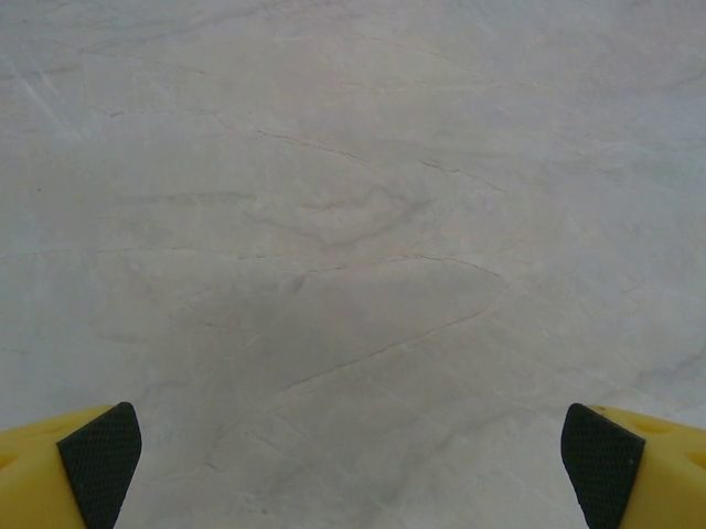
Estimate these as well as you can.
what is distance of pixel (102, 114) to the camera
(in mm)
I'd say 281 mm.
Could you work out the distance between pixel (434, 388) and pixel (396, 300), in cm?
About 4.5 cm, straight-line.
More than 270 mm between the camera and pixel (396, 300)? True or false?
False.
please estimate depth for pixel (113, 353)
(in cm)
20.0 cm or so.
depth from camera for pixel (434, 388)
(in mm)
Somewhere near 188 mm.
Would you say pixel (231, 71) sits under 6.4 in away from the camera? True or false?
False.
